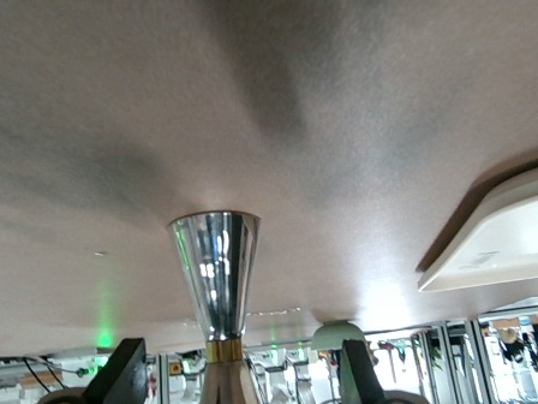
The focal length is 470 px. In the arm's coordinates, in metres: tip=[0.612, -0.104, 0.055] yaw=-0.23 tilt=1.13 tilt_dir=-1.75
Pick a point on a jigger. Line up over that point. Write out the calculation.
Jigger: at (217, 303)
Where the gripper would land: (226, 226)
Offset right in the picture ≈ -0.008 m
Offset up in the picture ≈ -0.017 m
Picture right, in the arm's axes = (cos(yaw), sin(yaw)) = (cos(-0.23), sin(-0.23)) = (0.974, -0.228)
Picture up, in the arm's axes = (-sin(yaw), cos(yaw)) = (0.228, 0.974)
Move = offset right * picture right + offset up * picture up = -0.008 * (0.974, -0.228) + (-0.017) * (0.228, 0.974) = (-0.012, -0.015) m
Target = tip + move = (0.612, -0.104) + (-0.012, -0.015) = (0.600, -0.119) m
Distance to move = sqrt((-0.012)^2 + (-0.015)^2) = 0.019 m
Already lined up (within 0.02 m)? 0.019 < 0.02, so yes
